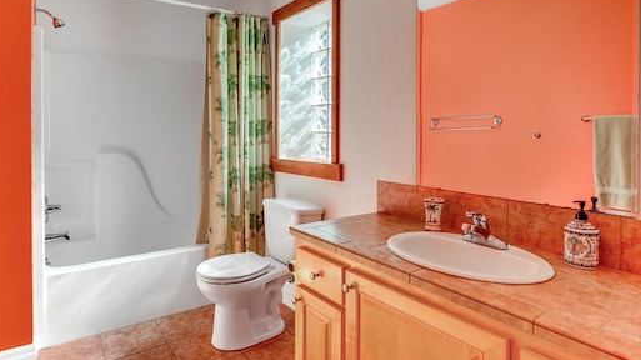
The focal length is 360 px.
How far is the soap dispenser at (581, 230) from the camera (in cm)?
107.4
